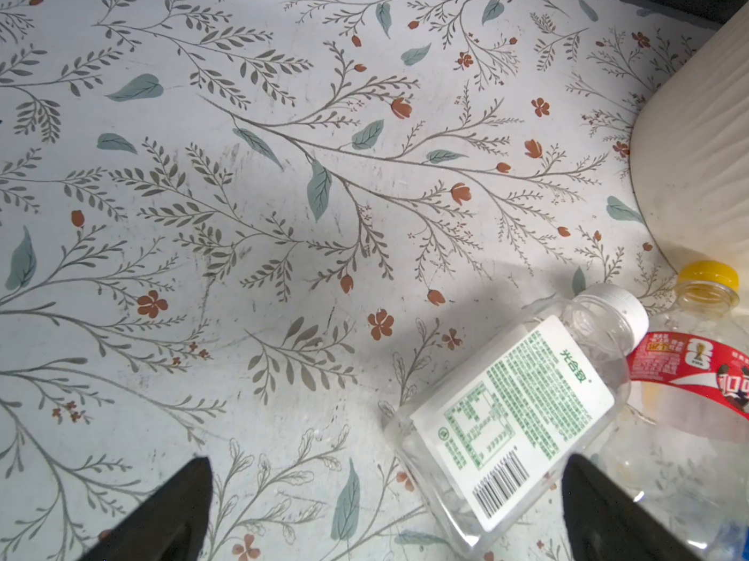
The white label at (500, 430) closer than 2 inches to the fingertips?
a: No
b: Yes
a
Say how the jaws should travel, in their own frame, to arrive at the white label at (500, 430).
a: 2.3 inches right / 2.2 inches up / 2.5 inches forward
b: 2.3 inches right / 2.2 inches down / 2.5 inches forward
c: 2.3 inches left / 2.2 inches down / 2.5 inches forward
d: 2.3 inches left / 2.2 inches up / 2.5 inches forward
b
